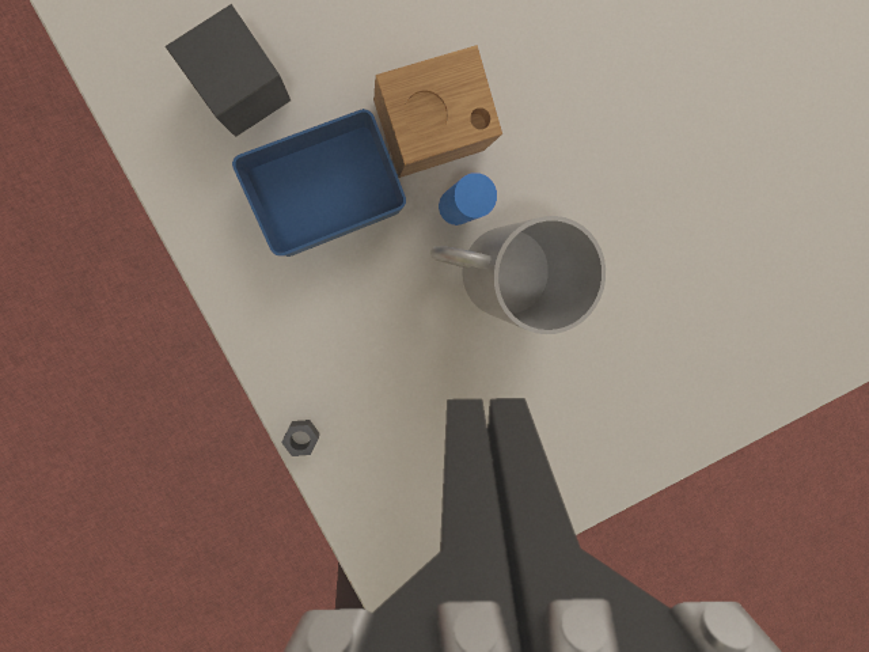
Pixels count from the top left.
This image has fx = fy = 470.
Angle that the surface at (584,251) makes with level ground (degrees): 90
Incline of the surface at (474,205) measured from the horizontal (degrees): 0
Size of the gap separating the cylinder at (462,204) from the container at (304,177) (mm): 31
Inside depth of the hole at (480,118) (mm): 14
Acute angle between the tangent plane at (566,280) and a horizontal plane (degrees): 90
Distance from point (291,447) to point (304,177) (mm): 217
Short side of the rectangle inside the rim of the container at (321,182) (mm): 70
